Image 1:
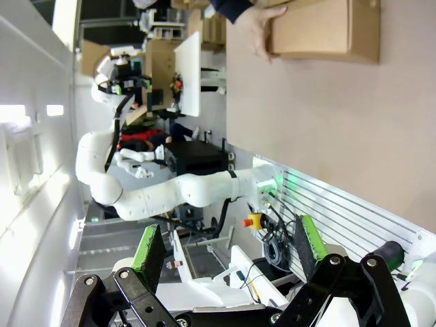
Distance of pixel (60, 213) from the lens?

Approx. 3420 millimetres

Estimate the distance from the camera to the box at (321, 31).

Approx. 388 millimetres

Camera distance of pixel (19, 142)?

Approx. 2082 millimetres

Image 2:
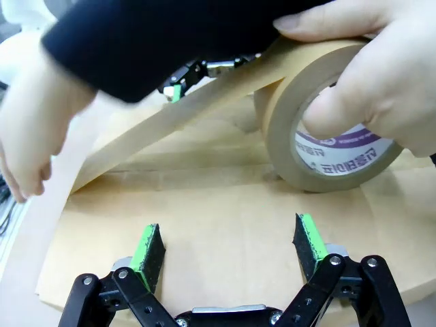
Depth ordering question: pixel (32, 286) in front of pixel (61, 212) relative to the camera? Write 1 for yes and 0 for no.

1

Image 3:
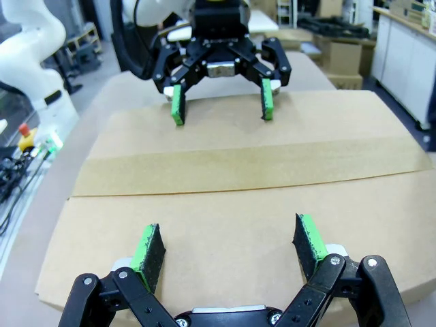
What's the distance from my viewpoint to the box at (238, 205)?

Approx. 163 millimetres

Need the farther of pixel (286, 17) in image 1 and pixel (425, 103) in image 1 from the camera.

Pixel (286, 17) in image 1

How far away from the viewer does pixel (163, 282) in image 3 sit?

Approx. 128 millimetres

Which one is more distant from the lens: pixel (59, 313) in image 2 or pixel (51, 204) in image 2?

Pixel (51, 204) in image 2

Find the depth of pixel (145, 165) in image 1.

Approx. 3589 millimetres

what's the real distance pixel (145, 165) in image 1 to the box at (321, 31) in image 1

Approx. 3454 millimetres

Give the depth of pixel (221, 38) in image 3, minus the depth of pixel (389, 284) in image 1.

195 millimetres

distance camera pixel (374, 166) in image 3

Approx. 175 millimetres

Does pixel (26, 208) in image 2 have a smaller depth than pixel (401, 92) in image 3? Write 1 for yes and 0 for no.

1

